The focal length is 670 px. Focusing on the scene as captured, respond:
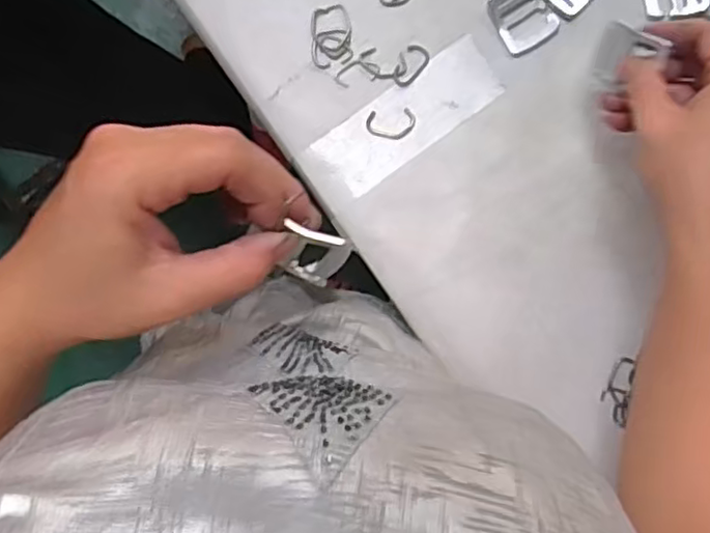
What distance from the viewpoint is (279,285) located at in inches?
19.24

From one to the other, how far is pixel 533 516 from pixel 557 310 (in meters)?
0.253

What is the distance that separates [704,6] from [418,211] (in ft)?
0.766

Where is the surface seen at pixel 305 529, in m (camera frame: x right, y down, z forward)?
(-0.014, 0.080, 0.206)

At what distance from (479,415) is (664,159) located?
0.189m

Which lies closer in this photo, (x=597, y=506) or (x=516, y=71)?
(x=597, y=506)

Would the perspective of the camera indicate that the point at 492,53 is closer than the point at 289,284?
Yes

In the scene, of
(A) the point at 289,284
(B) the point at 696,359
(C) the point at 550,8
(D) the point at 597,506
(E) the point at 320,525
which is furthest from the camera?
(A) the point at 289,284

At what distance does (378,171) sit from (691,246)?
0.653 ft

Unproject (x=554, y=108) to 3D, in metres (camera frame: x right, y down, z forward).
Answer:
(0.135, -0.106, 0.443)

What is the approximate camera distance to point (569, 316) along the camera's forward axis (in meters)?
0.447

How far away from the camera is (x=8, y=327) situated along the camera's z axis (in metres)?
0.258

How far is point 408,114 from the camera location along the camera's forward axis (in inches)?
17.49

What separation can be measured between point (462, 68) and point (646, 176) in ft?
0.492

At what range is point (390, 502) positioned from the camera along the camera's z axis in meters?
0.209

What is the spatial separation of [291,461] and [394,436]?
0.117 ft

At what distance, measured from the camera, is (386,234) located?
44.5cm

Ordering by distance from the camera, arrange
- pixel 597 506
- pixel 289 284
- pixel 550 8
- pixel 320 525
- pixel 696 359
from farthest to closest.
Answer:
1. pixel 289 284
2. pixel 550 8
3. pixel 696 359
4. pixel 597 506
5. pixel 320 525

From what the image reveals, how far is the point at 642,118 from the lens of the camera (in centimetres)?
35.0

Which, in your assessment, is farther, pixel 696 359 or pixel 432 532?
pixel 696 359

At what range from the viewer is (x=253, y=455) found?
210 mm

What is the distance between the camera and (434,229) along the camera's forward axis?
0.443 m

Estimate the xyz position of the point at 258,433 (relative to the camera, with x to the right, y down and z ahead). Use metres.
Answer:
(-0.029, 0.053, 0.214)
